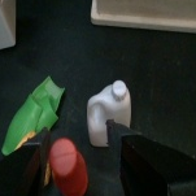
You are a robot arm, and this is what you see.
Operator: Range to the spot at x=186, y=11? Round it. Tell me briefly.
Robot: 28 cm.
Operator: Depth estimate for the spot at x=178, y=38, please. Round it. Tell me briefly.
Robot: Somewhere near 28 cm.
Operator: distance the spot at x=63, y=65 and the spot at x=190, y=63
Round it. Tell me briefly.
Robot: About 16 cm.
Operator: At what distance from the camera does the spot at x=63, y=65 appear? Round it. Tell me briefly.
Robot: Estimated at 27 cm.
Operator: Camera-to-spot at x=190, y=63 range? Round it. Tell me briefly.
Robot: The camera is 27 cm from the spot at x=190, y=63.
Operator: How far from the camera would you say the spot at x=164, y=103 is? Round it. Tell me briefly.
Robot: Its depth is about 25 cm.
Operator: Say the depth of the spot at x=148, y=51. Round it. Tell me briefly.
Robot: The camera is 27 cm from the spot at x=148, y=51.
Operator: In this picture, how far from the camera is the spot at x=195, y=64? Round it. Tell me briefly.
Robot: 27 cm, roughly.
